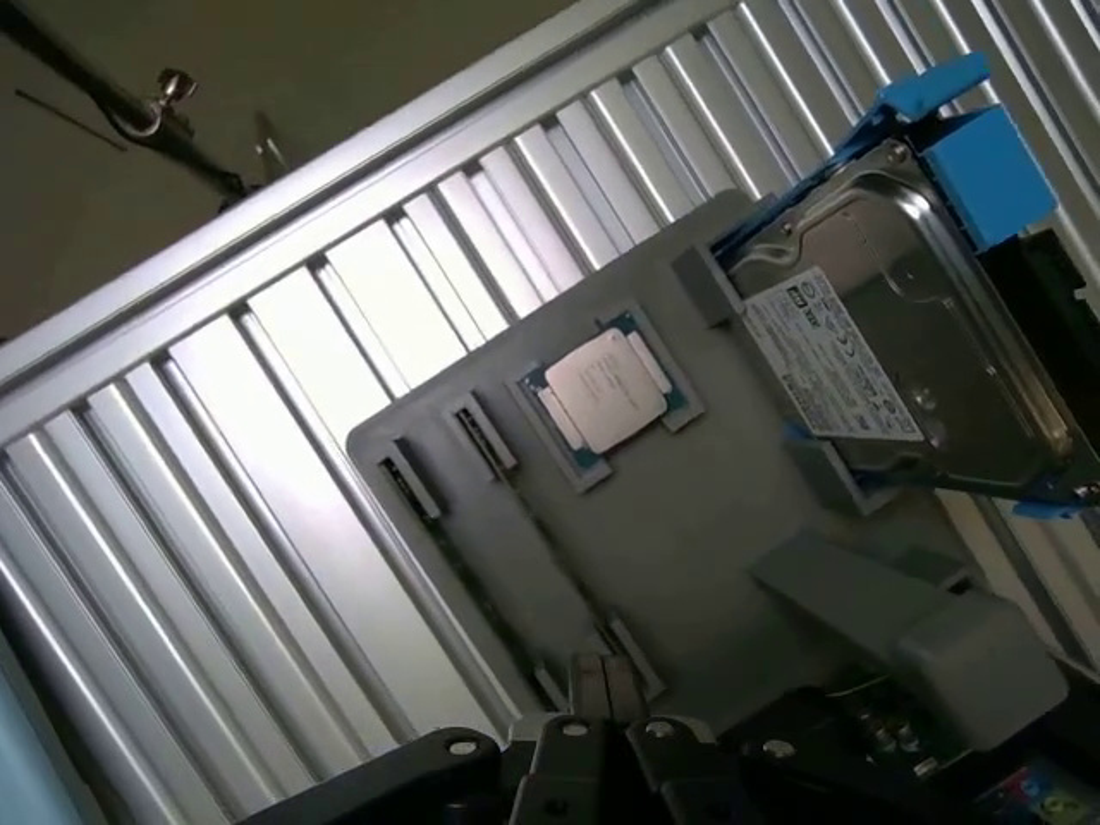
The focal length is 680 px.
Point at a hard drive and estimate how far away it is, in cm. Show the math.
Location: (880, 325)
Endpoints: (802, 200), (976, 490)
Apparent span = √((976 − 802)² + (490 − 200)²) = 338 px
Actual span ≈ 9.8 cm
Depth = focal length × actual span / apparent span = 680 × 9.8 / 338 = 19.7 cm
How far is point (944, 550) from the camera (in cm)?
30.7
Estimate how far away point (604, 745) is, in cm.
10.6
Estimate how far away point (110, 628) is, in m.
0.291
